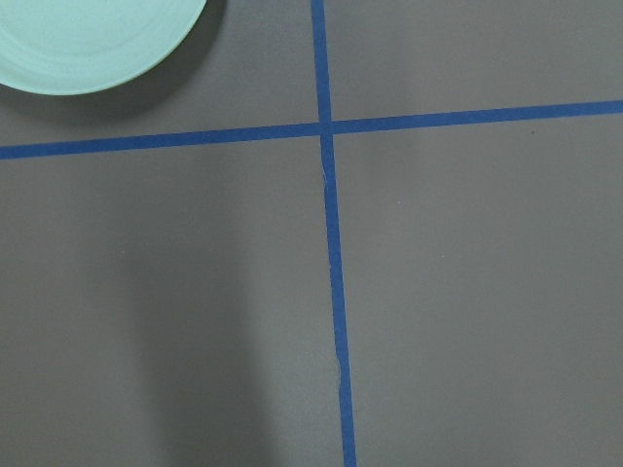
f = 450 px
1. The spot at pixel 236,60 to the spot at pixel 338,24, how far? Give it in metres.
It's about 0.085 metres.
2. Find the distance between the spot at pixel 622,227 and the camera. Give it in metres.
0.365 metres from the camera.
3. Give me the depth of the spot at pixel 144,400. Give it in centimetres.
It's 36.3 centimetres away.
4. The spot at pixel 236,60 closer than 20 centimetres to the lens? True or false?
False
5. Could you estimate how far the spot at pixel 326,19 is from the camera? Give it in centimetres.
I'd say 35.2 centimetres.
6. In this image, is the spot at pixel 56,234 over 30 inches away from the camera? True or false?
False
